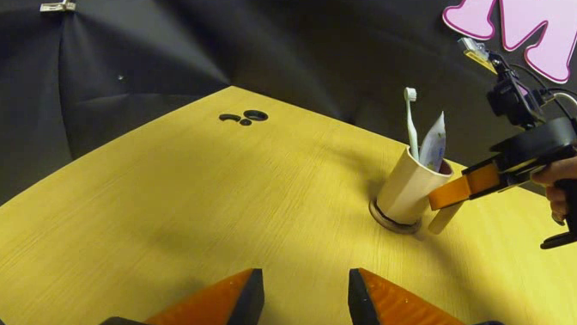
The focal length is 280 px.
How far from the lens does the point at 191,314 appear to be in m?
0.102

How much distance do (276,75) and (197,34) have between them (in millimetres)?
235

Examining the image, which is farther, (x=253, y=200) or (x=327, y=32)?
(x=327, y=32)

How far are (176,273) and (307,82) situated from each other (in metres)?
0.561

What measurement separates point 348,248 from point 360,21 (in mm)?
482

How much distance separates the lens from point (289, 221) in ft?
1.146

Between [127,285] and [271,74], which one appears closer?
[127,285]

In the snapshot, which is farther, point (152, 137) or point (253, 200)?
point (152, 137)

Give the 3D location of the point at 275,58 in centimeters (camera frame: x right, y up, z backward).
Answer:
(-3.6, 28.6, -62.3)

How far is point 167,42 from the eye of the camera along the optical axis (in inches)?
22.67

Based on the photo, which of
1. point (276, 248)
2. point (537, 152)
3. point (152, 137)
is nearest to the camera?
point (537, 152)

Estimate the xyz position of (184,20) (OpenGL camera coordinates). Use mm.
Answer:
(-261, 383, -549)

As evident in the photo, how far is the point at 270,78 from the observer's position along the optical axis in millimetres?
675

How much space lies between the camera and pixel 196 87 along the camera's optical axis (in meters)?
0.685

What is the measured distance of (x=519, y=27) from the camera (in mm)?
345

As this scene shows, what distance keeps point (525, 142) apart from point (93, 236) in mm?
471

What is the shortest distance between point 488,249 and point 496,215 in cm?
14.9

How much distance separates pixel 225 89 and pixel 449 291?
0.715 meters

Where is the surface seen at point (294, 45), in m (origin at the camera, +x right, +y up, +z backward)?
(0.009, 0.305, -0.586)

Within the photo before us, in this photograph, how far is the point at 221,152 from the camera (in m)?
0.451

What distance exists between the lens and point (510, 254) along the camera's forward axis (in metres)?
0.347

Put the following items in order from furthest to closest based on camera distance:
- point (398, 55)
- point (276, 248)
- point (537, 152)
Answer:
point (398, 55) → point (276, 248) → point (537, 152)

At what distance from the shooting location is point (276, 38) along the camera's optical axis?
58.0 centimetres
